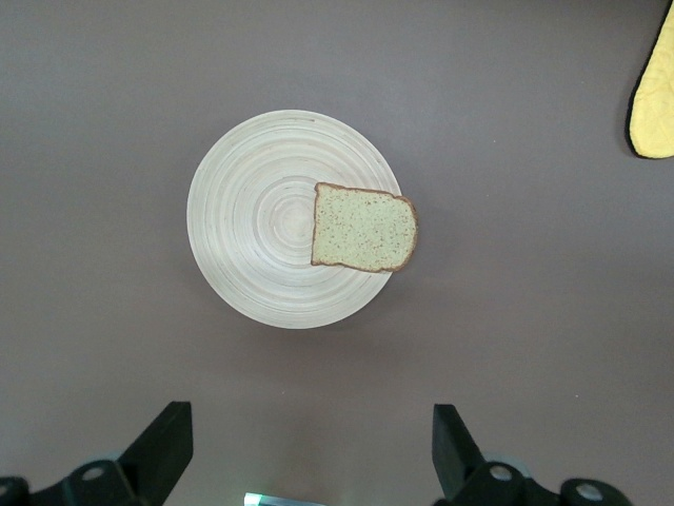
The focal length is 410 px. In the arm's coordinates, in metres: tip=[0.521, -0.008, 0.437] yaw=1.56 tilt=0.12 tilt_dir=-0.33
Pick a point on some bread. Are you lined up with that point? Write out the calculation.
Bread: pixel (363, 227)
Going straight down, the gripper lands at: (344, 242)
Offset right in the image ~ 0.026 m
Offset up in the image ~ 0.021 m
Image right, in the arm's axes = (cos(yaw), sin(yaw)) = (cos(1.56), sin(1.56)) = (0.011, 1.000)
Image up, in the arm's axes = (-sin(yaw), cos(yaw)) = (-1.000, 0.011)
Move = offset right * image right + offset up * image up = 0.026 * (0.011, 1.000) + 0.021 * (-1.000, 0.011) = (-0.021, 0.026) m
Goal = tip + move = (0.521, -0.008) + (-0.021, 0.026) = (0.500, 0.018) m
Length of the move = sqrt((-0.021)**2 + 0.026**2) = 0.033 m
Lined up (within 0.02 m)? 0.033 >= 0.02, so no
